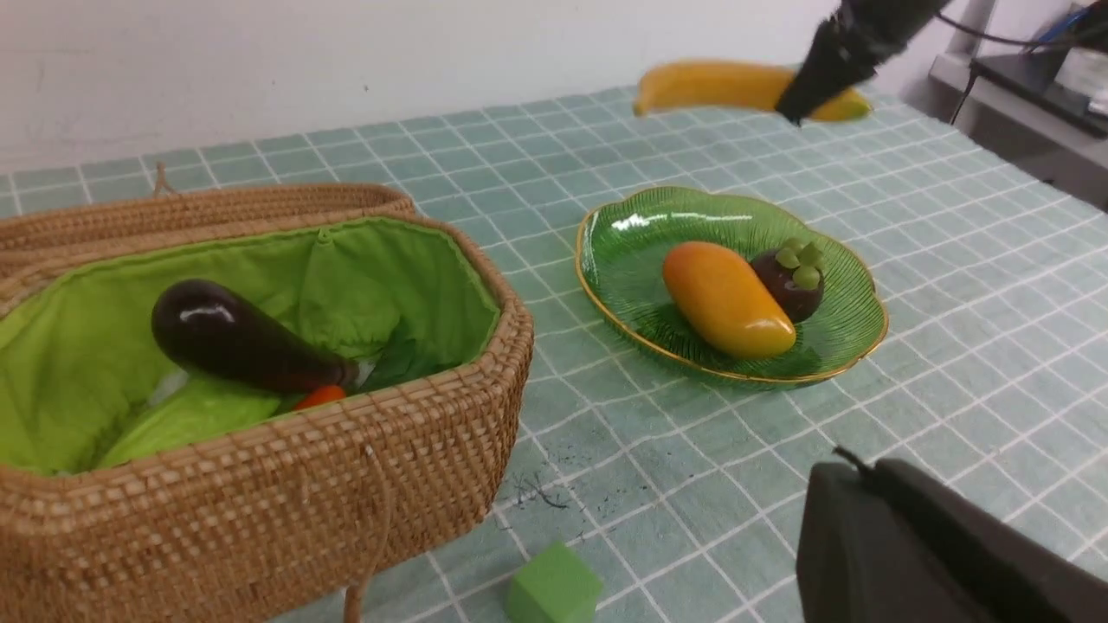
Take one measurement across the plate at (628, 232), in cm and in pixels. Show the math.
True size ≈ 24.6 cm
Edges: (577, 252), (888, 322)
Size in pixels = √((888 - 577)² + (322 - 252)²) = 319 px
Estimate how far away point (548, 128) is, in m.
0.851
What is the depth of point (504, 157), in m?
0.788
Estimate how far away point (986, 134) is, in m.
1.207
